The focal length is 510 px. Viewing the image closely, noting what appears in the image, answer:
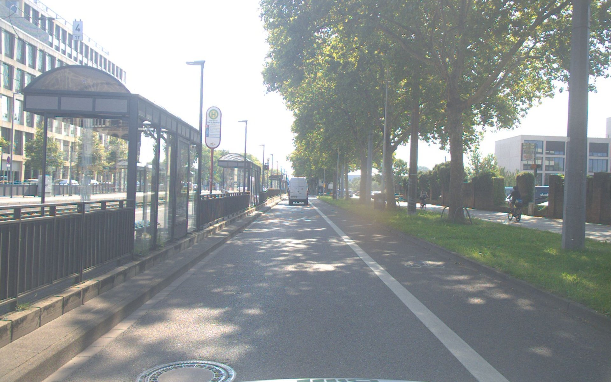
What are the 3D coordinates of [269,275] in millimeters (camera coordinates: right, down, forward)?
(-722, 1456, 8981)

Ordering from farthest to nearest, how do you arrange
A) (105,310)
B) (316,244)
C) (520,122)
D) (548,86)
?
(520,122) → (548,86) → (316,244) → (105,310)

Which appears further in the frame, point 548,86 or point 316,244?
point 548,86

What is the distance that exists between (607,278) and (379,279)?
3.63 meters

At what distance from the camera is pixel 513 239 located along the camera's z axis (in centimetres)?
1452

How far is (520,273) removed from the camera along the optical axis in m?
8.42

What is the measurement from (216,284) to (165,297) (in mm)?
1015

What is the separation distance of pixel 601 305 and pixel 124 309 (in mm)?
5714

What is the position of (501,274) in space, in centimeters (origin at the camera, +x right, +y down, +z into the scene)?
(330, 143, 887)

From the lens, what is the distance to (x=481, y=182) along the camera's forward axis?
43.7 meters

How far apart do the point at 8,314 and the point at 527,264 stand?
27.7ft

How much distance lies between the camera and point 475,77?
26177 millimetres

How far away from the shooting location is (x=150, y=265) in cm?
871

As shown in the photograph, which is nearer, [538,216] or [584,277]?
[584,277]

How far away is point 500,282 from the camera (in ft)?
27.7

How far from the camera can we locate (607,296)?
672cm

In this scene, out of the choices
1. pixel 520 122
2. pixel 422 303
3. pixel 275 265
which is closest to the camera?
pixel 422 303

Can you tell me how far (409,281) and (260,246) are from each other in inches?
228

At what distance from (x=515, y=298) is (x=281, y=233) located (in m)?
10.9

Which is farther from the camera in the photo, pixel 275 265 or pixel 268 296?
pixel 275 265

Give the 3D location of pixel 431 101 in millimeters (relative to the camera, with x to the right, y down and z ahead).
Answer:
(7541, -5169, 32138)

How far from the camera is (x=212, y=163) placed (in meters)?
17.6

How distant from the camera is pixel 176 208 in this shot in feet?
36.5
